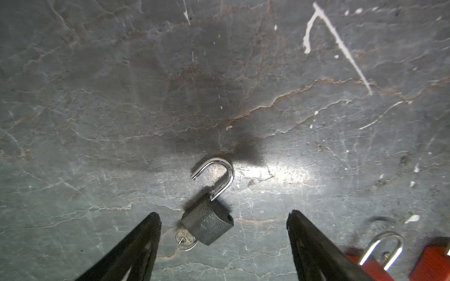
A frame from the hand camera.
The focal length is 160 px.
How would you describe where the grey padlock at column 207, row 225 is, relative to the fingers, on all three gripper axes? 0.013 m to the left, 0.028 m down and 0.019 m forward
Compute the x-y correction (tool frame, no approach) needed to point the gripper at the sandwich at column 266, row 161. No sandwich visible
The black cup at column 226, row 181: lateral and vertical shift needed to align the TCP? Black cup not found
